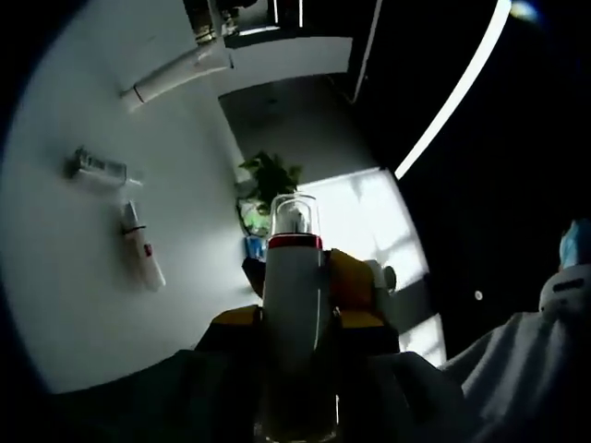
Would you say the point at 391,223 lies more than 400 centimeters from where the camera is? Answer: no
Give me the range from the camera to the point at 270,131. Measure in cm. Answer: About 281.2 centimeters.
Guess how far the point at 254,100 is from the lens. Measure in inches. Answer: 116.9 inches.
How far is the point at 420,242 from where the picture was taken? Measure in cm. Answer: The camera is 250.1 centimeters from the point at 420,242.
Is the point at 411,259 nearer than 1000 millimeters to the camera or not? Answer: no
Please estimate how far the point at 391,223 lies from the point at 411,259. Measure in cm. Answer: About 60.1 centimeters apart.
